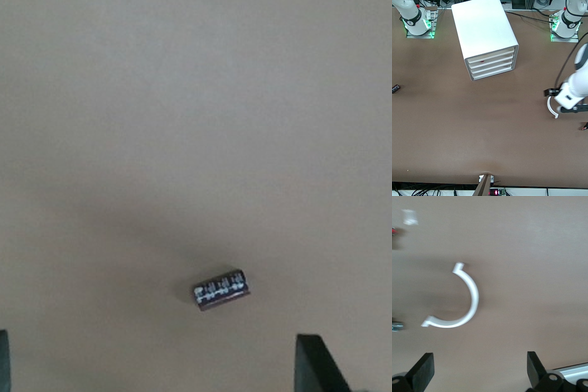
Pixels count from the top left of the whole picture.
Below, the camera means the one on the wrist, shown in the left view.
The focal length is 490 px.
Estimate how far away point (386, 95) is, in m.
0.564
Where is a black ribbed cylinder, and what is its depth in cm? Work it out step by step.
Position in the image: (222, 288)
Edge pixels: (193, 299), (246, 279)
Size in pixels = sqrt((246 - 193)^2 + (299 - 279)^2) = 57 px
True size ≈ 6.5 cm
Depth = focal length * true size / size in pixels = 490 * 6.5 / 57 = 55.9 cm
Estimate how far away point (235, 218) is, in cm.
57.3
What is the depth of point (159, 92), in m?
0.556
